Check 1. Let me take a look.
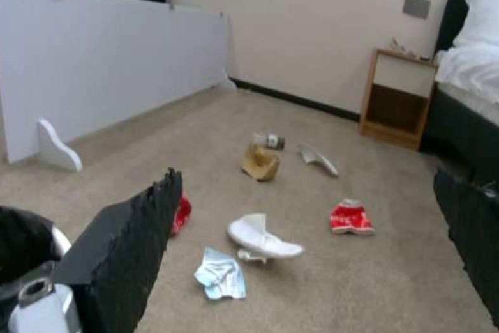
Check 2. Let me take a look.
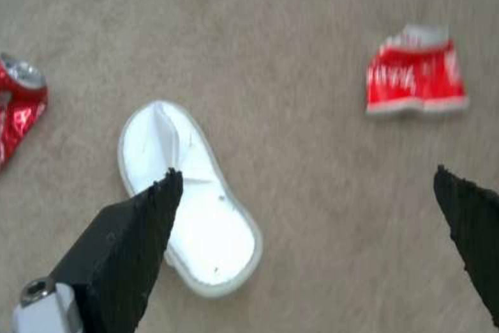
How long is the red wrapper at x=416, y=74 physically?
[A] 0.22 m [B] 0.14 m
B
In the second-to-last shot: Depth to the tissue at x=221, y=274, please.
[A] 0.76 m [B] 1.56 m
A
